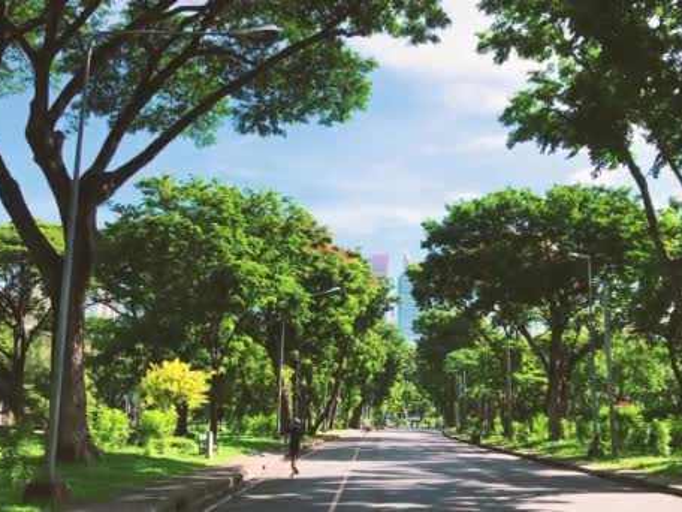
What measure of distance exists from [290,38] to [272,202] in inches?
693

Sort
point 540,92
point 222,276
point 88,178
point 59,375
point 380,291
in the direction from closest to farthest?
point 59,375 < point 88,178 < point 540,92 < point 222,276 < point 380,291

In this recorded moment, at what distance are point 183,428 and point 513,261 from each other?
734 inches

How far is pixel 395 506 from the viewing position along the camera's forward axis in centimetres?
1505

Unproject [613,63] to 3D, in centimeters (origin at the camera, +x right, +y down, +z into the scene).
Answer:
(544, -384, 1674)

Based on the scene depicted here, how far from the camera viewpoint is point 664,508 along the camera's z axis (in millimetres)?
15396

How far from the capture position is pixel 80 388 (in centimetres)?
2128

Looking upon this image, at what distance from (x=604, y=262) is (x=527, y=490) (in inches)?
893

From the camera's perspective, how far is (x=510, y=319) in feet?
150

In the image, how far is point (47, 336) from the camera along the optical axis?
66.6m

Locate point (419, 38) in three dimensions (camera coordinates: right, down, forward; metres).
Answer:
(1.92, -5.31, 20.69)

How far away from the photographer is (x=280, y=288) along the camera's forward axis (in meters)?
37.2

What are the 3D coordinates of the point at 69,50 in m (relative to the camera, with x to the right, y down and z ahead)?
(-7.32, -5.56, 23.42)

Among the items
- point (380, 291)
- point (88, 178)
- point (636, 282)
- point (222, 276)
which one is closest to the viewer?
point (88, 178)

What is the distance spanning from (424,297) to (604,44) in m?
29.5

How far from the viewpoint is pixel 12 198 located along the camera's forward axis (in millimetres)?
19207

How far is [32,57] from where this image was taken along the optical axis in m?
19.8

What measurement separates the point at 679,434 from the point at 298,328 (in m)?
25.3

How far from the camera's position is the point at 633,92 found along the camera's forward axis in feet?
56.1

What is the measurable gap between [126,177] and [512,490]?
11570mm

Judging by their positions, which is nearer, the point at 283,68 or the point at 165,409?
the point at 283,68

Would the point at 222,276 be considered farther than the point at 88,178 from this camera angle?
Yes
